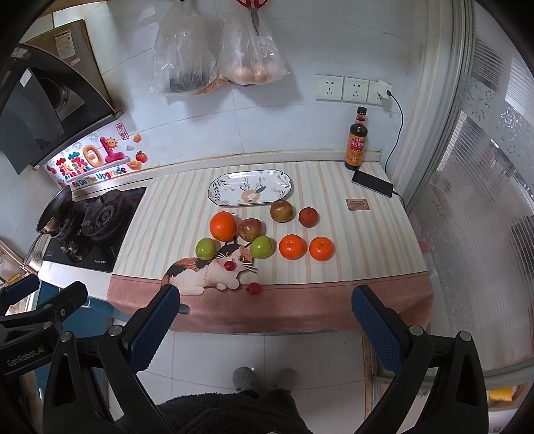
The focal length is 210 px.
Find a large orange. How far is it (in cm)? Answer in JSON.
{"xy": [223, 226], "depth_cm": 54.6}
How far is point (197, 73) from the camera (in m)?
0.42
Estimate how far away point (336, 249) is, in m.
0.54
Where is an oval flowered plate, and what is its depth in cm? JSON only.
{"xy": [236, 189], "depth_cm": 69.8}
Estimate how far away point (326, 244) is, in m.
0.50
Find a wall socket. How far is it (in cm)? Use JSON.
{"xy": [329, 86], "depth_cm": 51.5}
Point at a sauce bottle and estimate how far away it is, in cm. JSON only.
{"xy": [358, 131], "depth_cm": 58.6}
